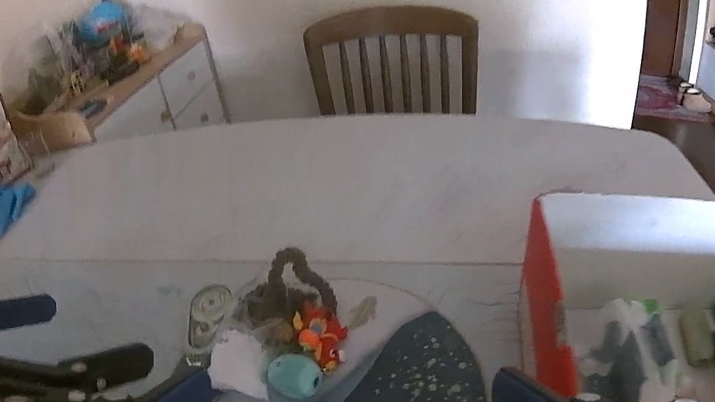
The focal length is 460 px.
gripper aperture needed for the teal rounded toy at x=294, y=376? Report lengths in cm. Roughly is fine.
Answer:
4 cm
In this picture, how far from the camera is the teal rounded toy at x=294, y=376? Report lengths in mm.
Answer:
307 mm
